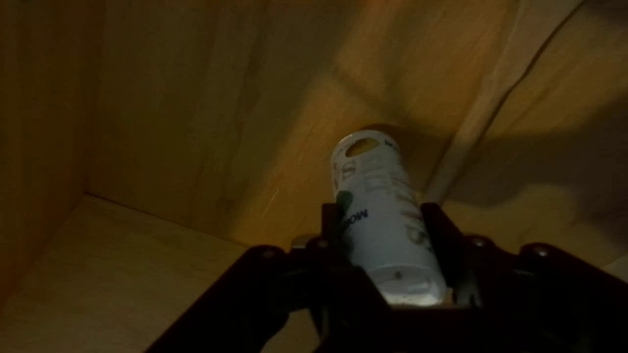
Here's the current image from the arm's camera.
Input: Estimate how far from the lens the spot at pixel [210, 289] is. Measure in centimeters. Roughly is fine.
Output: Looks like 10 cm.
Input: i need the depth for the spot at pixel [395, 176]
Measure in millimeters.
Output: It's roughly 175 mm from the lens.
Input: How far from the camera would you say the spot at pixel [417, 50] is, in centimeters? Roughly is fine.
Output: Maybe 18 cm.
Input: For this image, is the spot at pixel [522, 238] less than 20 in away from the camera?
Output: Yes.
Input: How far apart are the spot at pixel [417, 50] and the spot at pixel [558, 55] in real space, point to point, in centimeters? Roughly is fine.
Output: Approximately 7 cm.
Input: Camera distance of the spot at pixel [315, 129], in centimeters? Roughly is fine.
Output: 22 cm.
